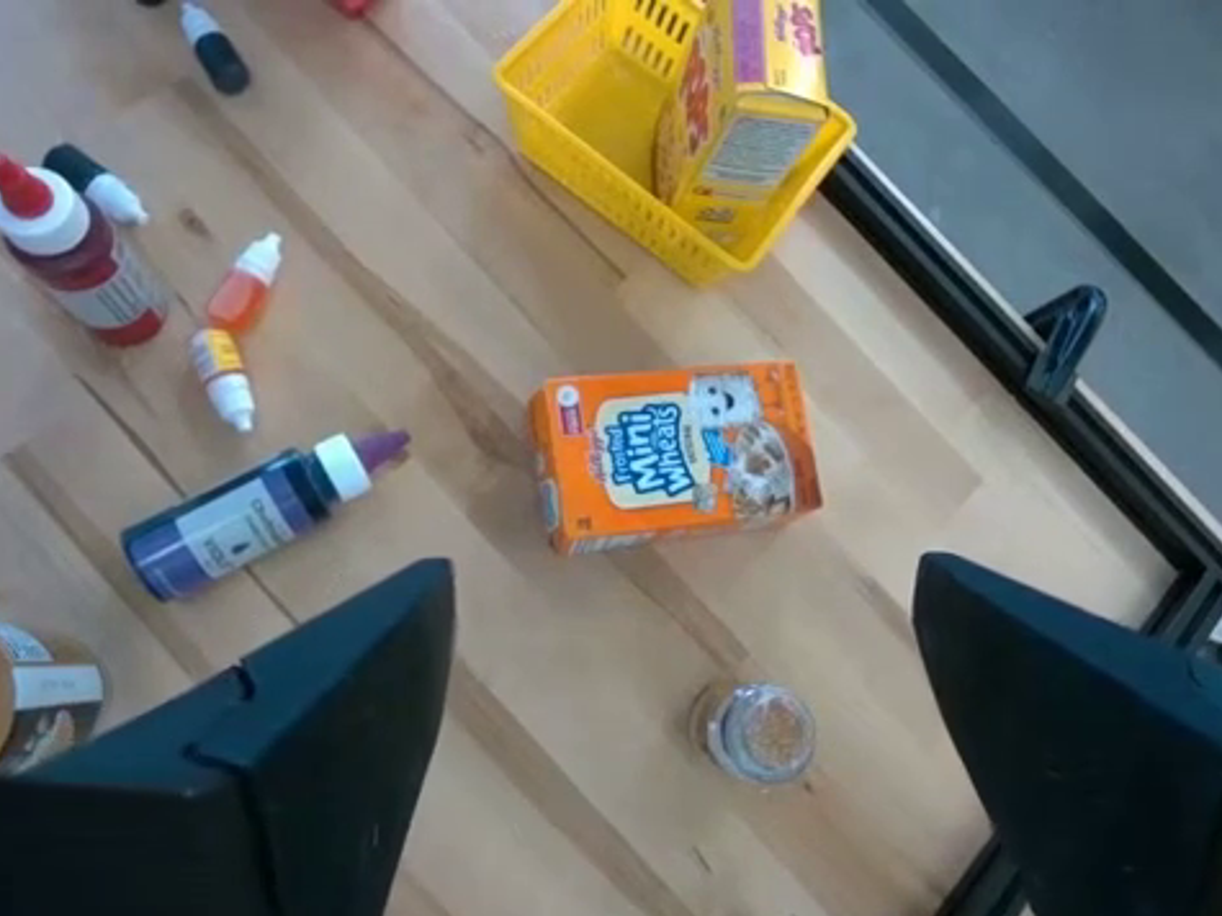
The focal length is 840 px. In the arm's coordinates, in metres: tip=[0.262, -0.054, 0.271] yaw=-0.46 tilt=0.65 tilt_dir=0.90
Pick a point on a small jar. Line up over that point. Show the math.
Small jar: pixel (760, 729)
Where the gripper would land: (552, 665)
Offset right in the image ~ 0.081 m
Offset up in the image ~ -0.026 m
Image right, in the arm's axes = (cos(yaw), sin(yaw)) = (cos(-0.46), sin(-0.46)) = (0.896, -0.444)
Image up, in the arm's axes = (-sin(yaw), cos(yaw)) = (0.444, 0.896)
Move = offset right * image right + offset up * image up = 0.081 * (0.896, -0.444) + (-0.026) * (0.444, 0.896) = (0.061, -0.059) m
Goal = tip + move = (0.262, -0.054) + (0.061, -0.059) = (0.323, -0.113) m
Length of the move = sqrt(0.061**2 + (-0.059)**2) = 0.085 m
Lined up already (within 0.02 m)? 0.085 >= 0.02, so no
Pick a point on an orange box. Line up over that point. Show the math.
Orange box: pixel (675, 459)
Where the gripper would land: (552, 665)
Offset right in the image ~ 0.050 m
Offset up in the image ~ 0.088 m
Image right, in the arm's axes = (cos(yaw), sin(yaw)) = (cos(-0.46), sin(-0.46)) = (0.896, -0.444)
Image up, in the arm's axes = (-sin(yaw), cos(yaw)) = (0.444, 0.896)
Move = offset right * image right + offset up * image up = 0.050 * (0.896, -0.444) + 0.088 * (0.444, 0.896) = (0.084, 0.057) m
Goal = tip + move = (0.262, -0.054) + (0.084, 0.057) = (0.346, 0.003) m
Length of the move = sqrt(0.084**2 + 0.057**2) = 0.102 m
Lined up already (within 0.02 m)? 0.102 >= 0.02, so no
